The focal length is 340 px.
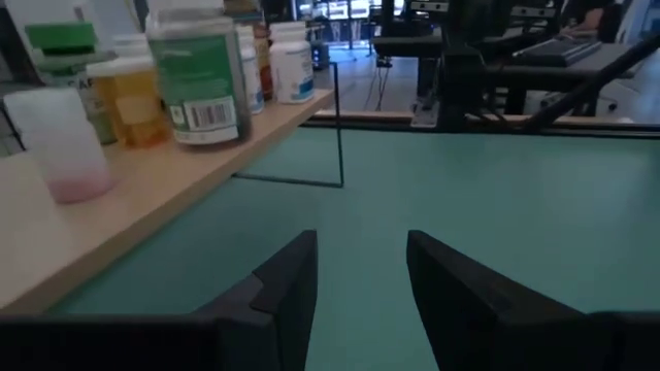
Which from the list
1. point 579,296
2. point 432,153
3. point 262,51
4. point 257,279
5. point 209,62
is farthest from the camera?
point 432,153

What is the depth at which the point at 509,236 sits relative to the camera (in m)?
0.361

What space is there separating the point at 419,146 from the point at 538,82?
1.903 feet

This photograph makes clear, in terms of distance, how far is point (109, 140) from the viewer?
0.284 metres

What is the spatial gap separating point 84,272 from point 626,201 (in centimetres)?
54.7

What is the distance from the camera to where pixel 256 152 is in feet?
0.917

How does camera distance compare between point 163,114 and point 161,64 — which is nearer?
point 161,64

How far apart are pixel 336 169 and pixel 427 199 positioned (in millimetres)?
170

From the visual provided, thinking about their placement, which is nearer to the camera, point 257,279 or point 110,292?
point 257,279

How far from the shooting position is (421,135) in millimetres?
686

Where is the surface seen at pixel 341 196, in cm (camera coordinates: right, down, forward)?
(1.2, 1.1, 47.0)

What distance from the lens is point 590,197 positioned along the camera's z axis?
42.5 cm

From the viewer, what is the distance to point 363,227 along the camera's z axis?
396 mm

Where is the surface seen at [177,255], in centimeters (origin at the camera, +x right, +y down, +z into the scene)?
(-17.4, 7.5, 37.3)

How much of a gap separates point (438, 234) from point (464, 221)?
0.044 meters

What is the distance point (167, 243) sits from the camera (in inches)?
15.54

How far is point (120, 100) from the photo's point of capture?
0.856ft

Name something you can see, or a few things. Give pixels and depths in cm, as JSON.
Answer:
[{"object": "green-labelled bottle", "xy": [201, 82], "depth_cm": 23.5}]
